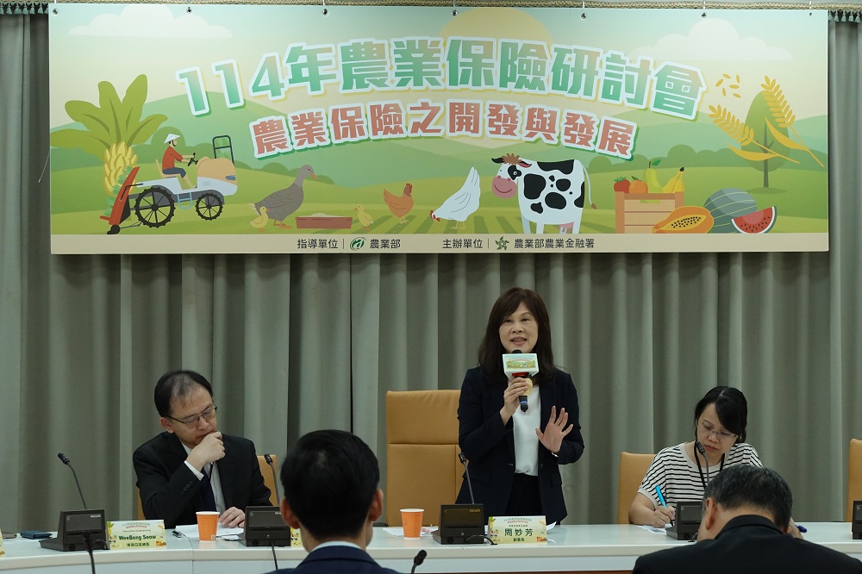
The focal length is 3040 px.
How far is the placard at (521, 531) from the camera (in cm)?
1042.0
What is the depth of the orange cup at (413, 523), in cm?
1053.0
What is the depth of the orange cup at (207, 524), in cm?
1047.0
